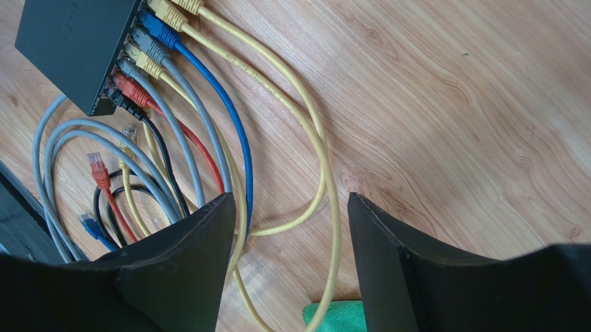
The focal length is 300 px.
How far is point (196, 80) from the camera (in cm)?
25.2
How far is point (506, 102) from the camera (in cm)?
17.4
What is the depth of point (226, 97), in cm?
23.1
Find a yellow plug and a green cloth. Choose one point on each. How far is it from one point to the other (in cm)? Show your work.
Yellow plug: pixel (146, 63), depth ≈ 23.7 cm
Green cloth: pixel (345, 316), depth ≈ 24.9 cm
Gap in the image plane ≈ 26.4 cm
Depth gap = 24.9 - 23.7 = 1.2 cm
Distance = √(gap in the image plane² + depth gap²) = √(26.4² + 1.2²) = 26.4 cm
